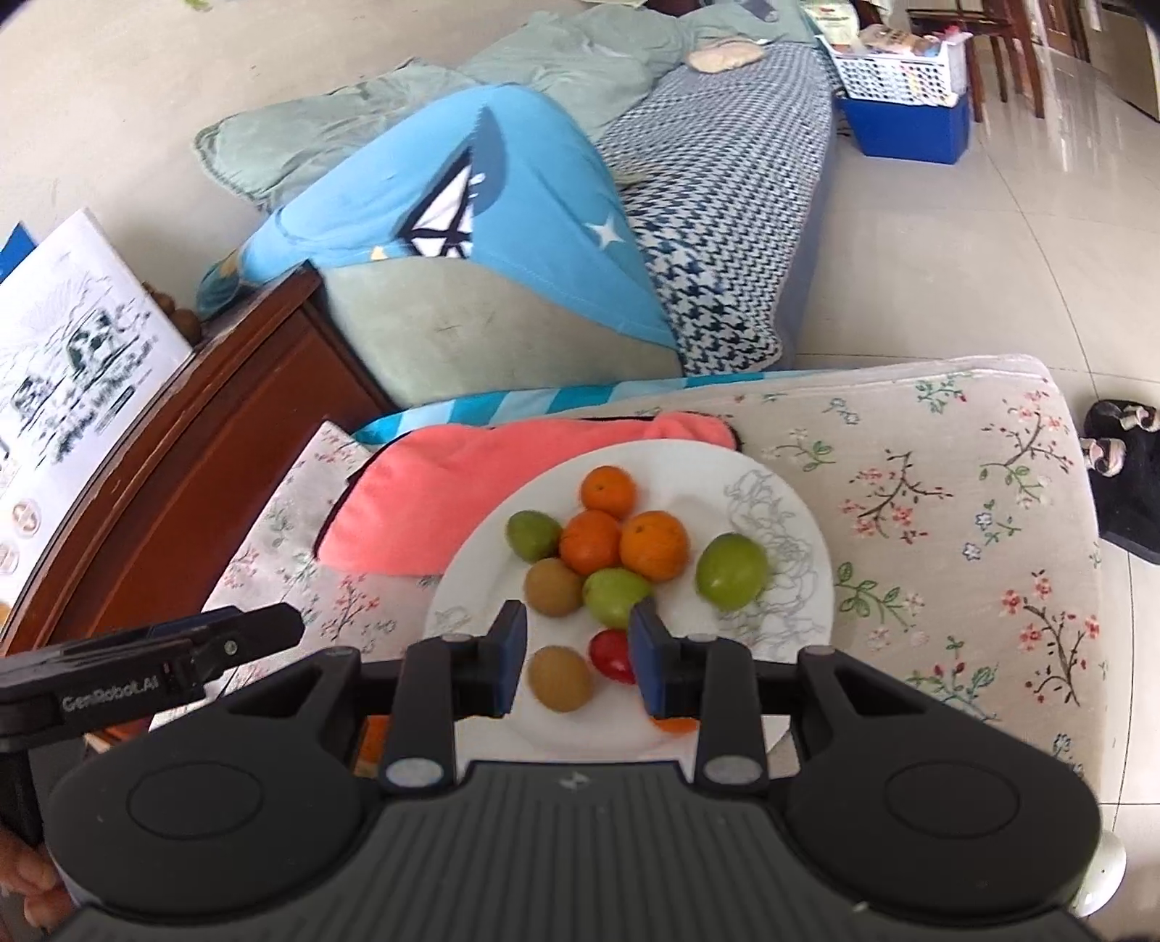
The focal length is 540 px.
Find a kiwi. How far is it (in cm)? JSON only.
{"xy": [557, 672], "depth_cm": 21.9}
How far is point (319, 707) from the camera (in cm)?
6.7
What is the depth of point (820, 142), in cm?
94.5
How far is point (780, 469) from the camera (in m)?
0.275
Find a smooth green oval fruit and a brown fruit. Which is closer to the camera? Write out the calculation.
Smooth green oval fruit: pixel (533, 535), depth ≈ 28.0 cm
Brown fruit: pixel (553, 590), depth ≈ 25.4 cm
Comparison: 25.4 < 28.0
Closer: brown fruit
